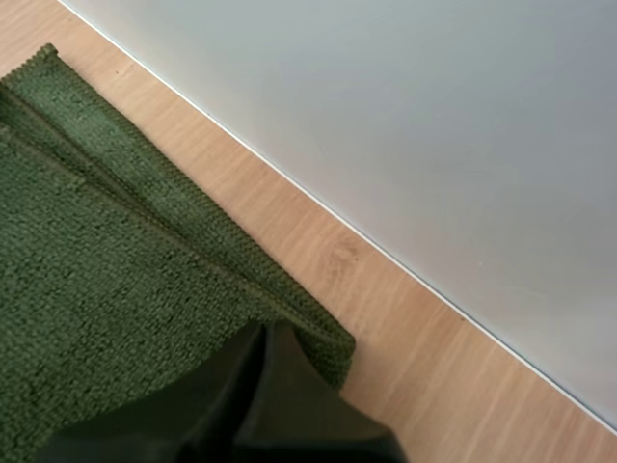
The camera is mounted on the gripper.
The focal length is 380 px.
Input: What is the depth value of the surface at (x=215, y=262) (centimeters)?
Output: Around 13.4 cm.
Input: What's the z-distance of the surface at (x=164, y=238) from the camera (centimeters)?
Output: Around 13.7 cm.
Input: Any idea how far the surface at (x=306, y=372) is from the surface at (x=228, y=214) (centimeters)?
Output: Around 7.9 cm.
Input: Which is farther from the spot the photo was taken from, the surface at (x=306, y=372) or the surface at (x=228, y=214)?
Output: The surface at (x=228, y=214).
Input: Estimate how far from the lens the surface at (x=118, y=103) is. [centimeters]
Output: Around 16.4 cm.
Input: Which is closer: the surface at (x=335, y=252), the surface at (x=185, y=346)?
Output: The surface at (x=185, y=346).
